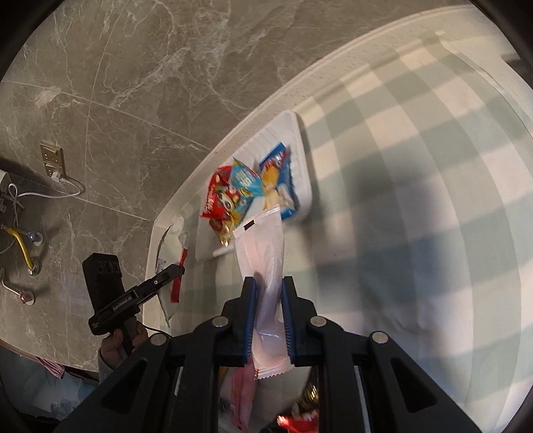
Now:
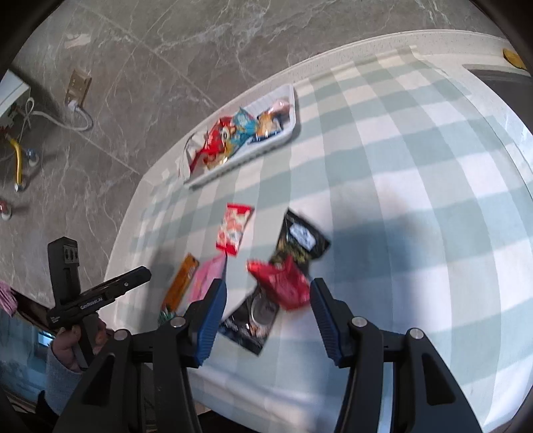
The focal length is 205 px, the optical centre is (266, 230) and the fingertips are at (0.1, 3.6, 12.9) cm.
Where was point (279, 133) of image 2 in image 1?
[294, 213]
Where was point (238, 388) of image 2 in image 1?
out of view
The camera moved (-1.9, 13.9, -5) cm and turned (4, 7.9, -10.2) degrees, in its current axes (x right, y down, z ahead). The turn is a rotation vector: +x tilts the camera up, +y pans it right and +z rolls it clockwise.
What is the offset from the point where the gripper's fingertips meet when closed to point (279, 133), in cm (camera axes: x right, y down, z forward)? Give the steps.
In image 1: (294, 213)
Lens distortion: too large to triangulate
Estimated depth: about 26.4 cm
Right of the camera: about 1.8 cm
Down from the camera: about -13.6 cm
Offset = (right, down, depth) - fingertips = (1.8, -13.6, 26.4) - (0.1, 3.6, 12.9) = (1.7, -17.2, 13.5) cm
Would closing now pinch that exact spot? no
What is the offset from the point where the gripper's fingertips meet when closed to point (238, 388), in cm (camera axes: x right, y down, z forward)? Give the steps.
In image 1: out of view, so can't triangulate
Estimated depth: about 15.6 cm
Right of the camera: about -2.8 cm
Down from the camera: about 15.6 cm
Offset = (right, down, depth) - fingertips = (-2.8, 15.6, 15.6) - (0.1, 3.6, 12.9) = (-2.9, 12.0, 2.7) cm
Would closing now pinch that exact spot? no
